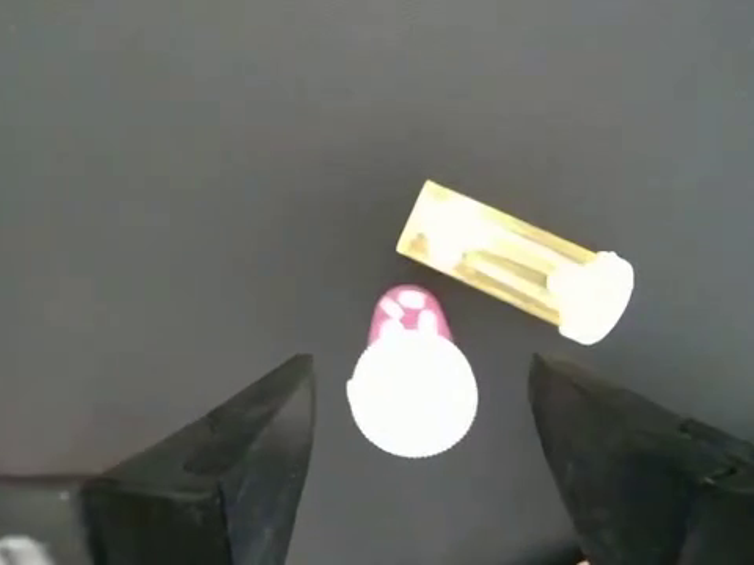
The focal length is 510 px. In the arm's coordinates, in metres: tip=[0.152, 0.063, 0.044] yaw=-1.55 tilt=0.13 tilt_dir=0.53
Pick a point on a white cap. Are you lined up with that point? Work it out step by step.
White cap: pixel (410, 386)
Where the gripper would land: (421, 370)
Offset right in the picture ≈ -0.002 m
Offset up in the picture ≈ -0.004 m
Picture right, in the arm's axes = (cos(yaw), sin(yaw)) = (cos(-1.55), sin(-1.55)) = (0.021, -1.000)
Picture up, in the arm's axes = (-sin(yaw), cos(yaw)) = (1.000, 0.021)
Move = offset right × picture right + offset up × picture up = -0.002 × (0.021, -1.000) + (-0.004) × (1.000, 0.021) = (-0.004, 0.002) m
Target = tip + move = (0.152, 0.063) + (-0.004, 0.002) = (0.148, 0.065) m
Length of the move = √((-0.004)² + 0.002²) = 0.004 m
Lined up (within 0.02 m)? 0.004 < 0.02, so yes
